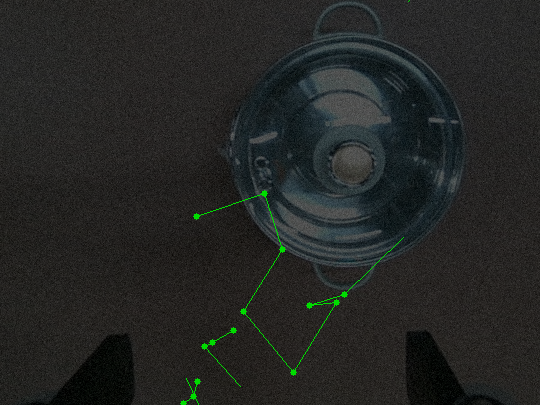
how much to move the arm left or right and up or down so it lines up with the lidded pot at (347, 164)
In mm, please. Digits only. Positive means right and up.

[57, 35]

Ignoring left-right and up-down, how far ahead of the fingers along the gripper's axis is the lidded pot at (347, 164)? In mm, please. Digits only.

276

